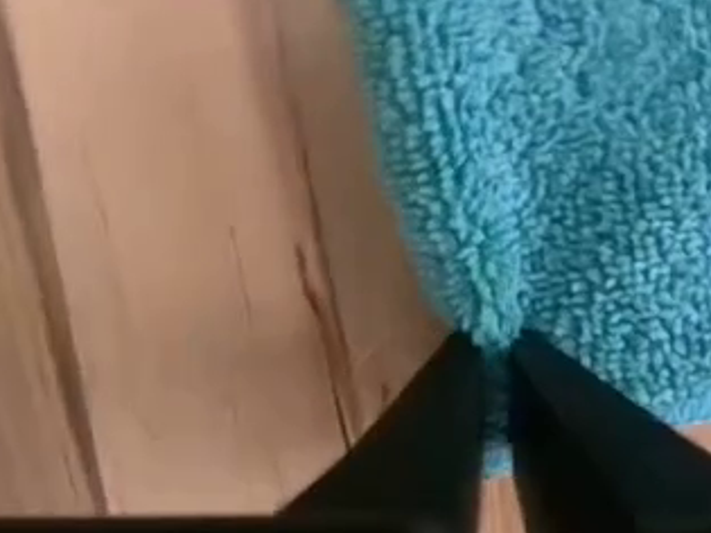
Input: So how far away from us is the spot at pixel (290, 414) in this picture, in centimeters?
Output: 11.1
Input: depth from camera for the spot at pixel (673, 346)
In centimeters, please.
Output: 10.5
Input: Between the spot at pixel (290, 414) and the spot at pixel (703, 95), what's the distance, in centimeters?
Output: 7.6
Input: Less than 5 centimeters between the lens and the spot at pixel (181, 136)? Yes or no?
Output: No
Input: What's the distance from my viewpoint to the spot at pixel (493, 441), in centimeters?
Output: 10.3
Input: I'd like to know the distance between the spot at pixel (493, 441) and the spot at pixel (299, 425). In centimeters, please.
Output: 2.9
